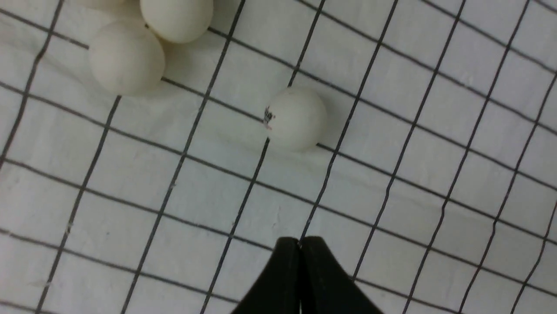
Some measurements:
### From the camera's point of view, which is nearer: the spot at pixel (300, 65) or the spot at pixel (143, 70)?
spot at pixel (143, 70)

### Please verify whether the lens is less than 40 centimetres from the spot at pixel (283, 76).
Yes.

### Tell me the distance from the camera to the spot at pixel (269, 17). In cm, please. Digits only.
25.9

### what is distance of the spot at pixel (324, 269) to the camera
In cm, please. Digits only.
9.4

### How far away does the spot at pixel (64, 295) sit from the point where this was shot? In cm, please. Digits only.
24.6

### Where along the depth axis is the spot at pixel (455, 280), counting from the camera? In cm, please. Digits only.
30.7

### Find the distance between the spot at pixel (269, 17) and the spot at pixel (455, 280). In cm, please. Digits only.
23.9

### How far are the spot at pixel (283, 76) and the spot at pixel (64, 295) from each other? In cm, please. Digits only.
19.6

